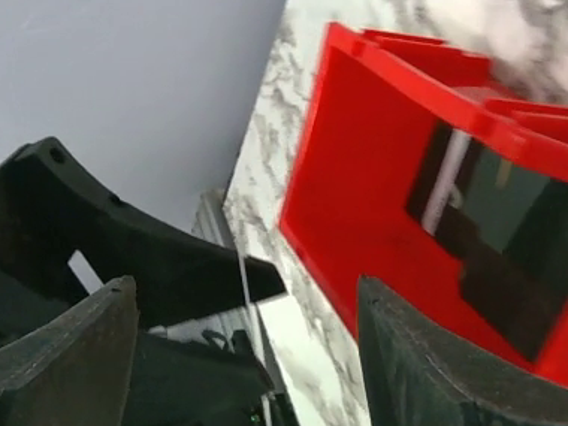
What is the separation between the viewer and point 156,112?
619mm

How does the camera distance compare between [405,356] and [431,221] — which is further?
[431,221]

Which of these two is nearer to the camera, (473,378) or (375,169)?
(473,378)

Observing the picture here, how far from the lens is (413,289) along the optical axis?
0.298 meters

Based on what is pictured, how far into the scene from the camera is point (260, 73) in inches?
24.46

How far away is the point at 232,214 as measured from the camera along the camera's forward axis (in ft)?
2.109

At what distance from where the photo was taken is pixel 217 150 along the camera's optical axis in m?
0.681

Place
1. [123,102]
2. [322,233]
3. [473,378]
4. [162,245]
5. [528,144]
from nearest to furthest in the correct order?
[473,378], [528,144], [162,245], [322,233], [123,102]

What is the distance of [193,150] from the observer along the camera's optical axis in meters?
0.670

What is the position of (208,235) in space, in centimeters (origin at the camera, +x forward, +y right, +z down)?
(70.7, -9.1, 2.7)

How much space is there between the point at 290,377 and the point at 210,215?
0.258 m

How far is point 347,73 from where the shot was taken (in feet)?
0.989

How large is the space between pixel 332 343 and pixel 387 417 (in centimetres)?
34.5

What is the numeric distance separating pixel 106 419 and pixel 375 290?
0.062 metres

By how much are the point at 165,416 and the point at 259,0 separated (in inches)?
17.71

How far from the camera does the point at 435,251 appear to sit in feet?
1.057

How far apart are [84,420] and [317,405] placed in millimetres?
387

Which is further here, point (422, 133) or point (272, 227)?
point (272, 227)

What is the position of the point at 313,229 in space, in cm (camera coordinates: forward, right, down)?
(32.7, 1.6, 0.9)

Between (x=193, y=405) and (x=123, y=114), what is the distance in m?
0.455

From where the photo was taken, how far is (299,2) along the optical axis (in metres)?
0.489

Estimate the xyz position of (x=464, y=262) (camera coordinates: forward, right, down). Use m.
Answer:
(0.301, 0.092, 0.025)

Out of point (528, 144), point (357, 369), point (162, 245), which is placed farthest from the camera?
point (357, 369)
